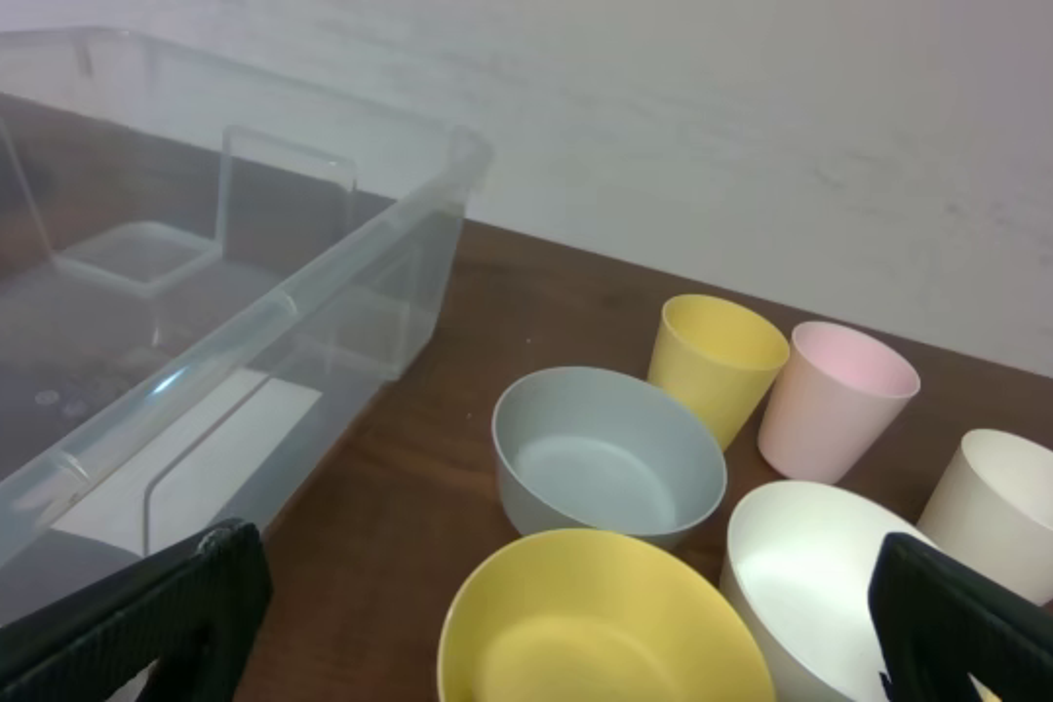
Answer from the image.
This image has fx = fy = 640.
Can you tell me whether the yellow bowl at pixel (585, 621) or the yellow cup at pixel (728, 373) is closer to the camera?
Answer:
the yellow bowl
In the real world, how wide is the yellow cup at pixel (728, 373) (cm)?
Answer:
6.8cm
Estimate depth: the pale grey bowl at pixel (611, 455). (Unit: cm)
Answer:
37.0cm
